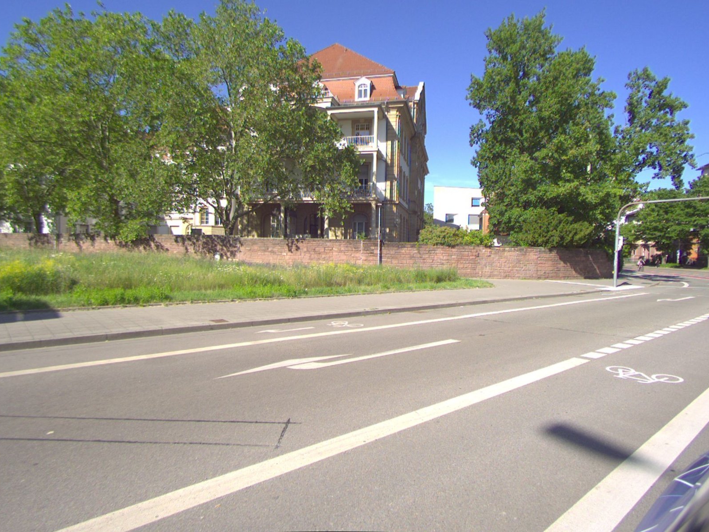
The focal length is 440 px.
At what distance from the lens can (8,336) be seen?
7.19 m

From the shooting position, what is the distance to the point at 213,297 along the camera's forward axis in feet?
40.5

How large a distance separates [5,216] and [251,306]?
69731 mm

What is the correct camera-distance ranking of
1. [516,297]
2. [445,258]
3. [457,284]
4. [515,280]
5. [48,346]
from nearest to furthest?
[48,346], [516,297], [457,284], [515,280], [445,258]

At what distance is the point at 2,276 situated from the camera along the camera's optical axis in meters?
10.3

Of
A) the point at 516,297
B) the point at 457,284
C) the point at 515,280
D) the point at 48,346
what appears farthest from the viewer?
the point at 515,280

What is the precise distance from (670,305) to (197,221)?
6356 cm

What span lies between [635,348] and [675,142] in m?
28.9

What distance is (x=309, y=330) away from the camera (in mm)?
9266

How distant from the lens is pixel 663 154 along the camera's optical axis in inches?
1227

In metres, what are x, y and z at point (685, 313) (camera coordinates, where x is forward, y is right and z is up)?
(13.92, 10.11, -1.38)

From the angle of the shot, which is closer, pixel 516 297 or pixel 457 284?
pixel 516 297

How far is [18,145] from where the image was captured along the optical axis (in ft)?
98.5

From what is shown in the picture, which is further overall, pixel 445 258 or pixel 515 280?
pixel 445 258

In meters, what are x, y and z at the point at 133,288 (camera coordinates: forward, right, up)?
(11.92, -6.13, -0.61)

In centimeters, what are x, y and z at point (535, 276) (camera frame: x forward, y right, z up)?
(3222, 1295, -72)

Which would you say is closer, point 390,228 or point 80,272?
point 80,272

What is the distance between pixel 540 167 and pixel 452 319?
26510 millimetres

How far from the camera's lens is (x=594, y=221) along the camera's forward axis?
108ft

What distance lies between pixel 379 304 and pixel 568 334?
5363 mm

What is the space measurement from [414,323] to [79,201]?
101ft

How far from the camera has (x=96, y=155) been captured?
120 feet

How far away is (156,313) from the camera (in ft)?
32.6
